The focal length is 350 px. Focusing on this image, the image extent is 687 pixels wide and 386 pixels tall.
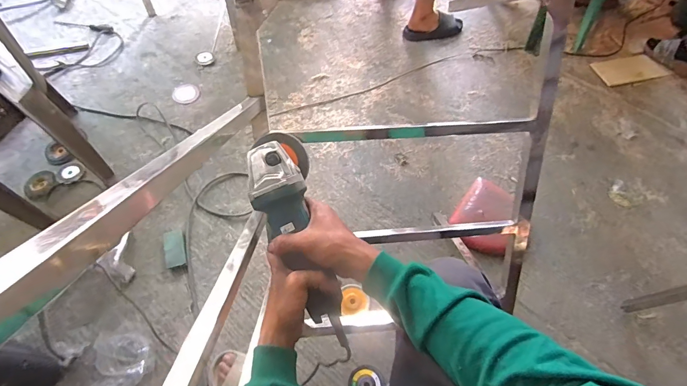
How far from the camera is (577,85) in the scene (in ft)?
4.910

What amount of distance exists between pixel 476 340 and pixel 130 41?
6.026ft

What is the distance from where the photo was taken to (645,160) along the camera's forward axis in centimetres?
138.0

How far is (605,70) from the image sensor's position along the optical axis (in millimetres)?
1551

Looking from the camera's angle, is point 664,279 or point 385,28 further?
point 385,28

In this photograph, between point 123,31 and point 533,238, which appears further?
point 123,31

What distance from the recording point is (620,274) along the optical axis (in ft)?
3.740

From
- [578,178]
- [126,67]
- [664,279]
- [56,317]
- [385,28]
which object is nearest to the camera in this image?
[56,317]

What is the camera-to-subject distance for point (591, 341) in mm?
1027

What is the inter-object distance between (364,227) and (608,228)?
84.4cm

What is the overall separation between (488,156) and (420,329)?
3.517 ft

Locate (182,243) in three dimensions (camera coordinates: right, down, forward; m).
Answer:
(-0.496, 0.157, 1.092)

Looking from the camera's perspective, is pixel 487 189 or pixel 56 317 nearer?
pixel 56 317

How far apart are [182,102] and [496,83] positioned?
1313 mm

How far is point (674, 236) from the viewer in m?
1.216

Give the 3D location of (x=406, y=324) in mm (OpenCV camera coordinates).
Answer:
(72, 152, 408)

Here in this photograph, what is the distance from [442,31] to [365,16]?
1.275 feet

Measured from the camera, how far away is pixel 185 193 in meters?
1.187

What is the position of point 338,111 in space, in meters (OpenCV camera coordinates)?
(-0.022, -0.326, 1.409)

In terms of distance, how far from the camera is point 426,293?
41.0 cm

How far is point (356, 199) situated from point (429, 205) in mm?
250

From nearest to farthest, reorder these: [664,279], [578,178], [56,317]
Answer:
[56,317], [664,279], [578,178]

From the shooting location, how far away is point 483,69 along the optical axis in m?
1.585
